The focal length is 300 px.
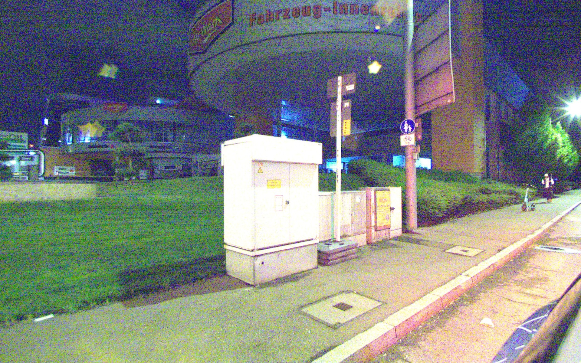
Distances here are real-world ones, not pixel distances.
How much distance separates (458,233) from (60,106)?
6551 cm

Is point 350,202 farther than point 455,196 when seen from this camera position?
No

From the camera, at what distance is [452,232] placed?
7.74 metres

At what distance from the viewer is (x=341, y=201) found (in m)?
5.77

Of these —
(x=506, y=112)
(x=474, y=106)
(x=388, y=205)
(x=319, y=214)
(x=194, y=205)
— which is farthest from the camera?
(x=506, y=112)

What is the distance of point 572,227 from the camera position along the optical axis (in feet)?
30.0

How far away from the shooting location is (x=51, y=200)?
19.7 feet

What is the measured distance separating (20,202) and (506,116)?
4672cm

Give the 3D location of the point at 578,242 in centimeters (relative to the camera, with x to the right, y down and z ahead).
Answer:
(702, 148, 722)

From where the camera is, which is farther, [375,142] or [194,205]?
[375,142]

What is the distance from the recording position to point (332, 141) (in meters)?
52.5

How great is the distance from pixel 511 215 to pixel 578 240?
14.7 ft

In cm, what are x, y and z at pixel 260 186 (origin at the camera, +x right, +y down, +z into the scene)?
(-34, 11, 397)

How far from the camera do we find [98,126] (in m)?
53.4

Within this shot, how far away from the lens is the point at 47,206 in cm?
573

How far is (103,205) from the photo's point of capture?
630cm

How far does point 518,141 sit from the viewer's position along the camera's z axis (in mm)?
30491

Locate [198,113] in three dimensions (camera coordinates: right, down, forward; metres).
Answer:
(-15.07, -10.52, 51.08)

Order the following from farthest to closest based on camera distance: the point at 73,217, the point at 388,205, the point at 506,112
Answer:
the point at 506,112 → the point at 388,205 → the point at 73,217

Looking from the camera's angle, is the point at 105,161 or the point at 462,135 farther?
the point at 105,161

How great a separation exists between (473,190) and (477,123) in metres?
12.3

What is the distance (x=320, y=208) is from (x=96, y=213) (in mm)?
4330

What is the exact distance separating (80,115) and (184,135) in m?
17.6
